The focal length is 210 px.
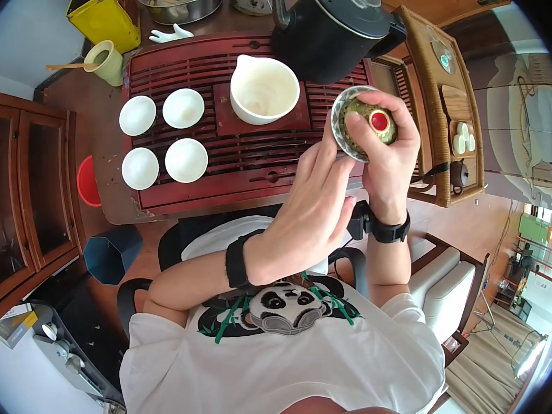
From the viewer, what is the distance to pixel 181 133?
0.266 m

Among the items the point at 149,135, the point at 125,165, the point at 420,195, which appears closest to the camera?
the point at 125,165

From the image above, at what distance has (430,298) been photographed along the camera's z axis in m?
0.914

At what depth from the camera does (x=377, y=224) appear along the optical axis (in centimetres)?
25.7

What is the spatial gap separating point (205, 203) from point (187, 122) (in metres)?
0.120

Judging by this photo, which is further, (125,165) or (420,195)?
(420,195)

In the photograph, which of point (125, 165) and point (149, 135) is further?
point (149, 135)

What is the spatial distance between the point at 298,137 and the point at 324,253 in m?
0.186

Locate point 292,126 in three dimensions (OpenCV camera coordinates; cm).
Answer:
(2.7, -12.1, 30.3)

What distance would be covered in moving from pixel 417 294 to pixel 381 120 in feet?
3.816

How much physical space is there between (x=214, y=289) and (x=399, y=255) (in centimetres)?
26.4

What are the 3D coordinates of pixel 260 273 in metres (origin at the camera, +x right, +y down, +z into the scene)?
(-0.015, 0.065, 0.202)

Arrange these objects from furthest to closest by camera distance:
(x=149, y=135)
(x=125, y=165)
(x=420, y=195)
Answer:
(x=420, y=195) → (x=149, y=135) → (x=125, y=165)

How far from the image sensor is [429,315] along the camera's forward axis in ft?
2.952

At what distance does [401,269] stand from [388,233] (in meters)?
0.097

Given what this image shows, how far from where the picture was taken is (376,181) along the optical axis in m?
0.202

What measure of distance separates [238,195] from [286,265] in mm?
144

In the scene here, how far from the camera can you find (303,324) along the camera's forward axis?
0.225 m

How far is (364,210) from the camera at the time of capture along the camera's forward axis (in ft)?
0.861

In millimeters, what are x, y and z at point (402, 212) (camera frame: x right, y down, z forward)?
(154, 6, 223)

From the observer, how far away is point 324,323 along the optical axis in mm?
219

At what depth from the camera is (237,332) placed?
21.6 cm
